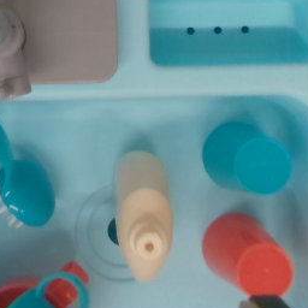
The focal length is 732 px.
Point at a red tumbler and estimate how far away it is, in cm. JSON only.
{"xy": [249, 254], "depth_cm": 39.3}
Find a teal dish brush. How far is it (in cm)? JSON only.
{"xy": [11, 170], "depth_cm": 41.1}
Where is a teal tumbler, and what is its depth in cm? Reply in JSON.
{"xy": [248, 159], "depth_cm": 39.4}
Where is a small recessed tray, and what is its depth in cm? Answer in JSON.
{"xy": [234, 29], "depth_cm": 43.0}
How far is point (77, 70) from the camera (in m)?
0.37
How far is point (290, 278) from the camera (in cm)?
39.4
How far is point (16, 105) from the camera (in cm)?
44.2
